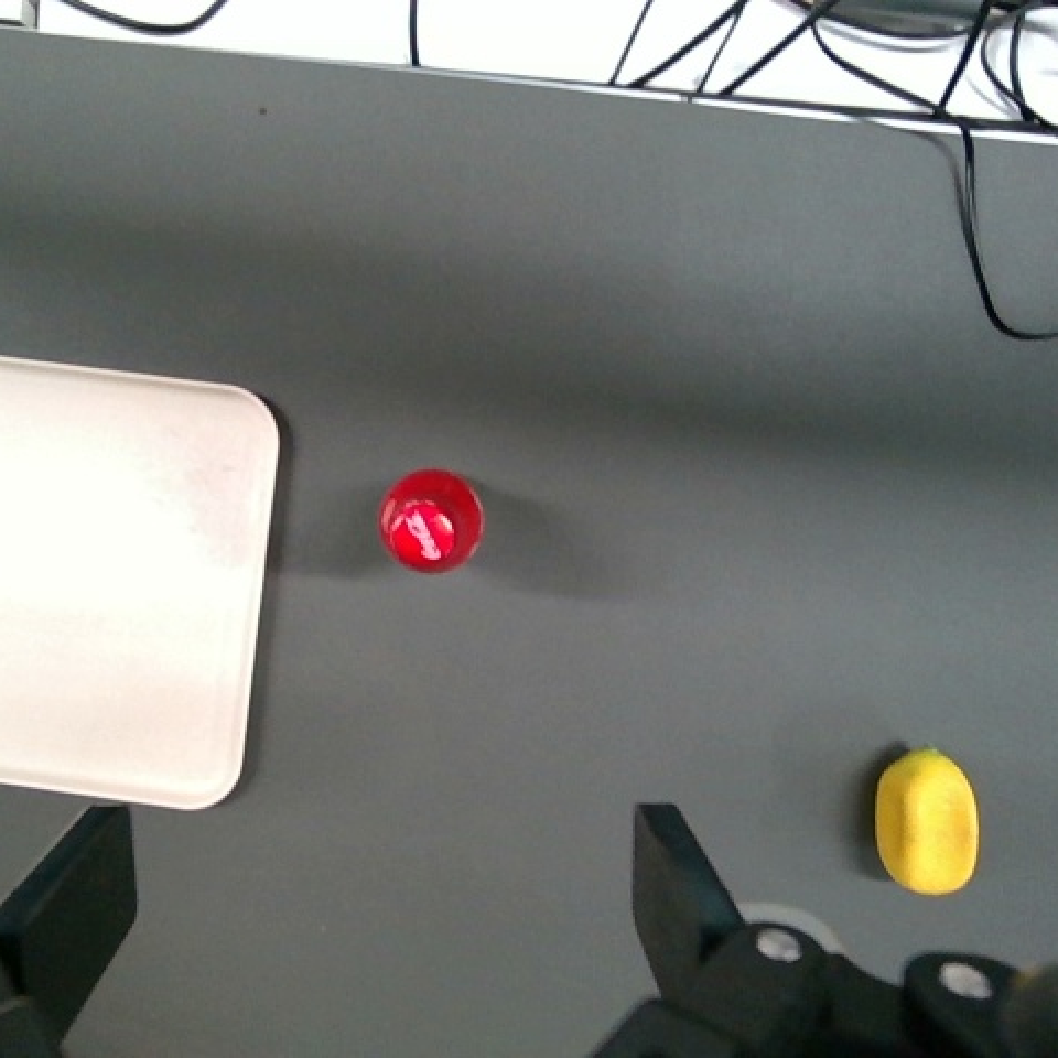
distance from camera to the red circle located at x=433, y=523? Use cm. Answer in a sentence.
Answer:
The camera is separated from the red circle located at x=433, y=523 by 34.6 centimetres.
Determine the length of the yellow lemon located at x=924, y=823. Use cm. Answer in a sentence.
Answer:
The longest measurement of the yellow lemon located at x=924, y=823 is around 8.5 centimetres.
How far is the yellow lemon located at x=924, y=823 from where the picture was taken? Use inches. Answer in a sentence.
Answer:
The camera is separated from the yellow lemon located at x=924, y=823 by 19.3 inches.
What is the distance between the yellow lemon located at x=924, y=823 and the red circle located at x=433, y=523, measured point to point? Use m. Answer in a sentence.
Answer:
The yellow lemon located at x=924, y=823 and the red circle located at x=433, y=523 sit about 0.364 metres from each other.
